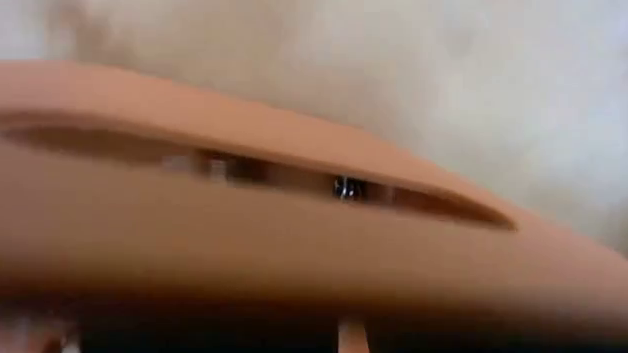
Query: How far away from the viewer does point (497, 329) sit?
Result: approximately 3.5 cm
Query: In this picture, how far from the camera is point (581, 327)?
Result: approximately 3.5 cm
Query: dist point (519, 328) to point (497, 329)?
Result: approximately 0.2 cm
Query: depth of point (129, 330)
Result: approximately 3.5 cm
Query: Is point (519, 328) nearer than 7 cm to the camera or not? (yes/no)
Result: yes
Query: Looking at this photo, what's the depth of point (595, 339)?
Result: approximately 3.5 cm
